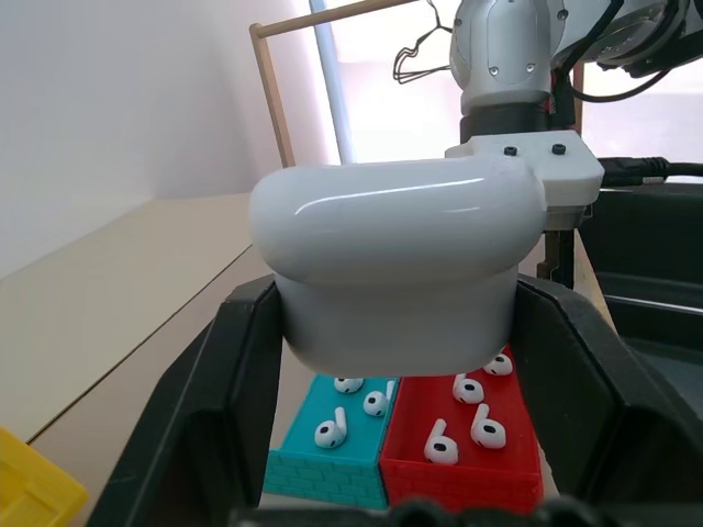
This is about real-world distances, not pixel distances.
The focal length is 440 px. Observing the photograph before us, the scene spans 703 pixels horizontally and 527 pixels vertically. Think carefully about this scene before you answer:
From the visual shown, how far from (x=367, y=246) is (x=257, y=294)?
2.6cm

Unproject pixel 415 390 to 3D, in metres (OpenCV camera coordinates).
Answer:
(0.040, 0.077, 0.262)

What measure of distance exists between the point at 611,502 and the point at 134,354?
410mm

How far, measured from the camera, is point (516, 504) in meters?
0.185

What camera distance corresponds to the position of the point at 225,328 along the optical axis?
7.5 cm

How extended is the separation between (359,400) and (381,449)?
70mm

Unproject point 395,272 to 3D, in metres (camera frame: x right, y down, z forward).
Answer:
(0.008, 0.002, 0.077)

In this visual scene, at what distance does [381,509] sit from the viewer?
21.0cm

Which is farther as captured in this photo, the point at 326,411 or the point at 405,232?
the point at 326,411

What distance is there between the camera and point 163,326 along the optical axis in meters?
0.435

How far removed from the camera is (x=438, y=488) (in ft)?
0.641

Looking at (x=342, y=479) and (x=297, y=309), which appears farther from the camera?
(x=342, y=479)

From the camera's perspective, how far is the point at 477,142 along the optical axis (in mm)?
218

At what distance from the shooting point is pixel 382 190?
0.075 meters

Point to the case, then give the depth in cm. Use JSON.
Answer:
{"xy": [395, 265], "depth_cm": 7.6}

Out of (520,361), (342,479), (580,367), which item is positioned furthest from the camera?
(342,479)

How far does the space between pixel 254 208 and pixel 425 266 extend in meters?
0.033

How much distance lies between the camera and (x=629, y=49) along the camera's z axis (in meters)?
0.276
